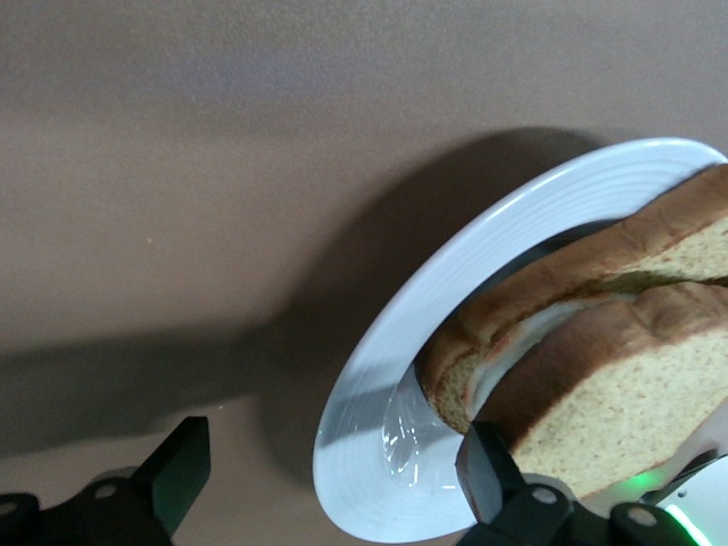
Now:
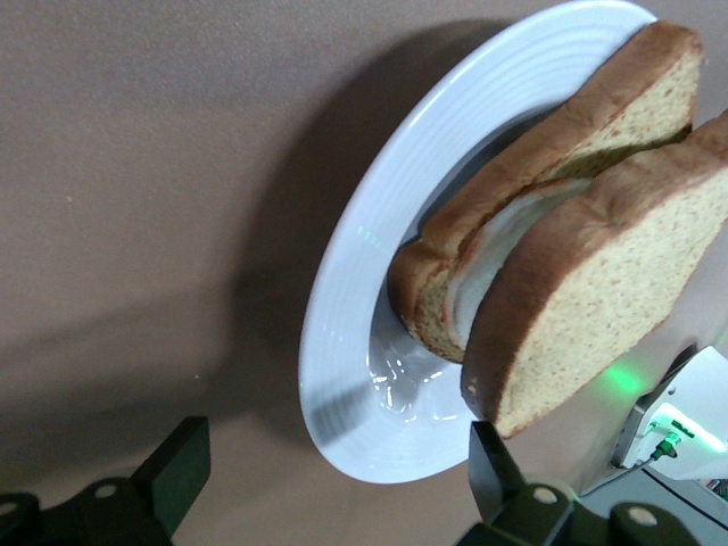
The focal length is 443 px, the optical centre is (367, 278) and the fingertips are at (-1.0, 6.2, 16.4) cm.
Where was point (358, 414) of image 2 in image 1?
[363, 465]
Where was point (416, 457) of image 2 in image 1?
[409, 521]
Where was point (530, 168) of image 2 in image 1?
[576, 278]
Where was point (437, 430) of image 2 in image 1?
[435, 498]
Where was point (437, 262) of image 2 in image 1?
[468, 345]
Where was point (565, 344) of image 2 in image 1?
[575, 442]
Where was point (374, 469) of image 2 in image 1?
[366, 524]
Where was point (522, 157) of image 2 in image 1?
[570, 265]
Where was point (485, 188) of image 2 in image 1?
[528, 286]
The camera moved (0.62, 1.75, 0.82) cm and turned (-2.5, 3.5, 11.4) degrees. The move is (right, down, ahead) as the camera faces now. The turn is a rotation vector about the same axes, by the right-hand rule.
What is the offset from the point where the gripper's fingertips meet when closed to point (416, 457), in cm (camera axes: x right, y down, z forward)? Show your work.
In image 1: (409, 521)
Lens distortion: small
With the camera's turn undone = (409, 521) rotated by (2.5, -3.5, -11.4) degrees = (425, 485)
Shift in y = 485 - 457 = 28 px
Pixels from centre = 485 - 278 = 207 px
Depth = (focal length × move down - pixels from centre × move ahead) / shift = (443 × 1.75 - 207 × 0.82) / 28 = (775.25 - 169.74) / 28 = 605.51 / 28 = 21.6 cm
Right of the camera = (x - centre x) × depth / focal length = (416 - 367) × 21.6 / 443 = 2.4 cm
Down from the camera = (y - centre y) × depth / focal length = (457 - 278) × 21.6 / 443 = 8.7 cm
Offset = (right, down, depth) - fingertips = (2.4, 8.7, 21.6) - (-1.0, 6.2, 16.4) = (3.4, 2.5, 5.2) cm
Is that point where the fingertips would close? no
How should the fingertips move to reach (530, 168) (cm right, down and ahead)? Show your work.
In image 1: (576, 278)
Lens distortion: small
With the camera's turn undone = (576, 278) rotated by (2.5, -3.5, -11.4) degrees = (539, 221)
Shift in y = 221 - 168 = 53 px
Pixels from centre = 221 - 278 = -57 px
Depth = (focal length × move down - pixels from centre × move ahead) / shift = (443 × 1.75 - (-57) × 0.82) / 53 = (775.25 - (-46.74)) / 53 = 821.99 / 53 = 15.5 cm
Right of the camera = (x - centre x) × depth / focal length = (530 - 367) × 15.5 / 443 = 5.7 cm
Down from the camera = (y - centre y) × depth / focal length = (168 - 278) × 15.5 / 443 = -3.8 cm
Offset = (right, down, depth) - fingertips = (5.7, -3.8, 15.5) - (-1.0, 6.2, 16.4) = (6.7, -10.0, -0.9) cm
Is that point where the fingertips would close? no
